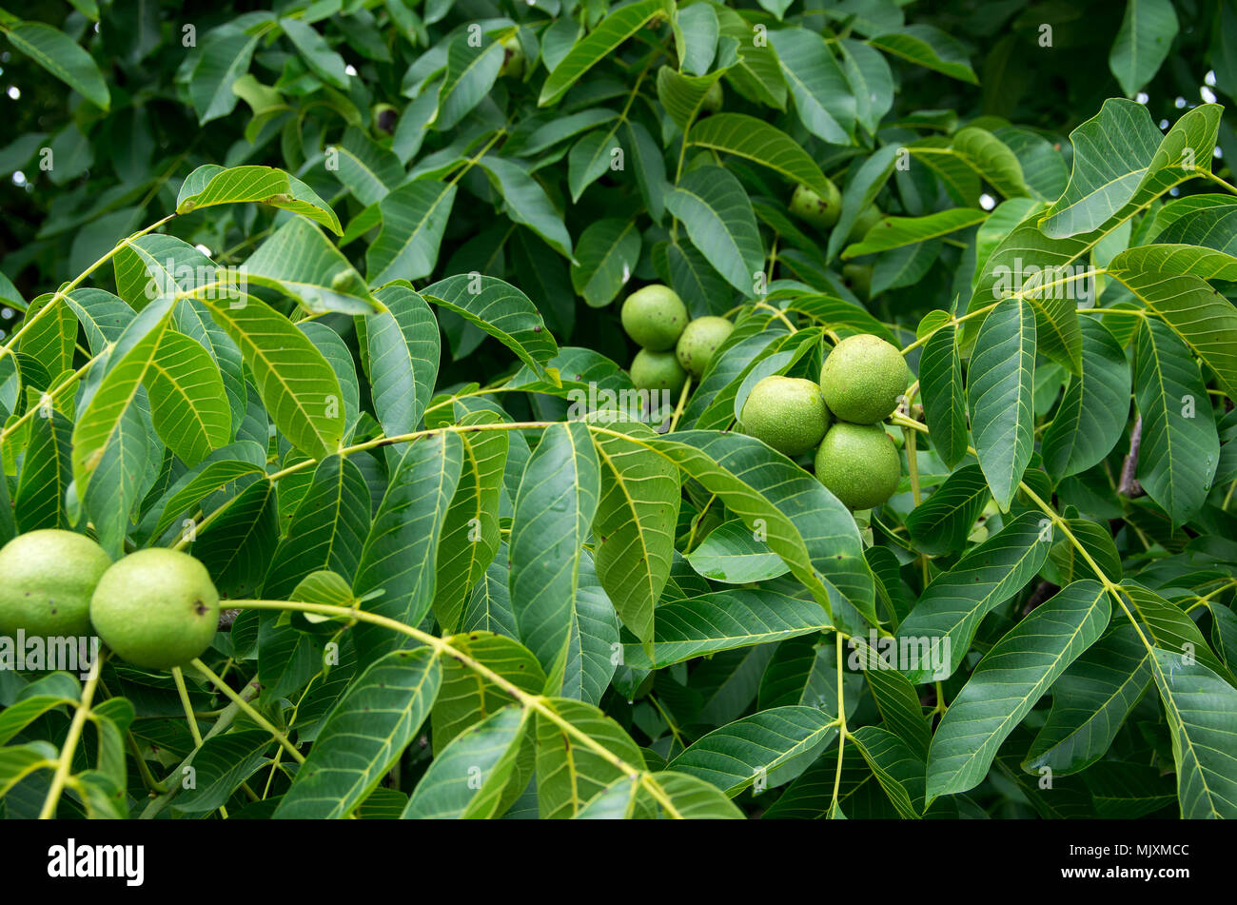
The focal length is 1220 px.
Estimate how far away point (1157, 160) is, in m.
0.583
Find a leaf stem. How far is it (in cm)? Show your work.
Location: (481, 670)
Opposite edges: (235, 600), (680, 815)
Apparent size = sqrt((680 - 235)**2 + (815 - 600)**2) = 494 px
True size ~ 18.3 cm
Depth = focal length * true size / apparent size = 1220 * 18.3 / 494 = 45.2 cm
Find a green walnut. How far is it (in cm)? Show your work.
Location: (156, 608)
Opposite edges: (90, 607), (218, 610)
Apparent size = sqrt((218 - 90)**2 + (610 - 607)**2) = 128 px
True size ~ 4.6 cm
Depth = focal length * true size / apparent size = 1220 * 4.6 / 128 = 43.8 cm
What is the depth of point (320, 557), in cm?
53.2
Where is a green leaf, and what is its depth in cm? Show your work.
Location: (552, 541)
Opposite edges: (549, 686), (564, 424)
Apparent size = sqrt((564 - 549)**2 + (686 - 424)**2) = 262 px
True size ~ 10.3 cm
Depth = focal length * true size / apparent size = 1220 * 10.3 / 262 = 48.0 cm
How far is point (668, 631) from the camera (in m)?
0.574
